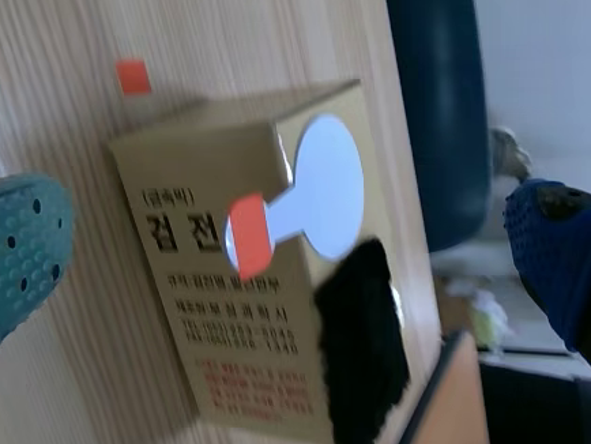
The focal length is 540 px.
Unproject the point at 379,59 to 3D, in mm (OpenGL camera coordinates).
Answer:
(90, 174, -556)

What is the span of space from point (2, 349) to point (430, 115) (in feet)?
1.758

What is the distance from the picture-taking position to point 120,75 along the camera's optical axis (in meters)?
0.283

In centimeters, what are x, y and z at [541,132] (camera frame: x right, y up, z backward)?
(109.1, 39.5, -226.4)

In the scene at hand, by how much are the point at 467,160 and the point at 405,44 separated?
0.167 m

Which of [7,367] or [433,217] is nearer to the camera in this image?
[7,367]

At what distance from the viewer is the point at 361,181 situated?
28.3cm

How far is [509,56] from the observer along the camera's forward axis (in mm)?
1764

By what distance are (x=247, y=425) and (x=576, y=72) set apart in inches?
75.25

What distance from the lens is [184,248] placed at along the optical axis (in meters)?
0.275

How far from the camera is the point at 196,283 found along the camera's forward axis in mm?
280

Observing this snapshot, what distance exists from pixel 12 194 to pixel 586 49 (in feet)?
6.342

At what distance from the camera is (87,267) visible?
10.58 inches

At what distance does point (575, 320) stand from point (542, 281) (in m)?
0.011

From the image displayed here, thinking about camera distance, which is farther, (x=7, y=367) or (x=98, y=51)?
(x=98, y=51)

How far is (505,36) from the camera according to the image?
165.7 centimetres

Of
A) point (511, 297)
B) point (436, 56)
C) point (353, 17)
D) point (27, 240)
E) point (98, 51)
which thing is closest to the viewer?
point (27, 240)

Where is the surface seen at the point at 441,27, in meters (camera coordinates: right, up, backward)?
(0.177, 0.235, -0.619)

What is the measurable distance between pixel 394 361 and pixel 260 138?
0.486 ft

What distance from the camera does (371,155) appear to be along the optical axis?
29.6 cm

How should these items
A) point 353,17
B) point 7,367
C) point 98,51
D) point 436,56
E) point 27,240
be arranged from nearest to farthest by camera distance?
1. point 27,240
2. point 7,367
3. point 98,51
4. point 353,17
5. point 436,56

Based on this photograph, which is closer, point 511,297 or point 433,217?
point 433,217

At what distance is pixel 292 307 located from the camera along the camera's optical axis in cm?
25.3
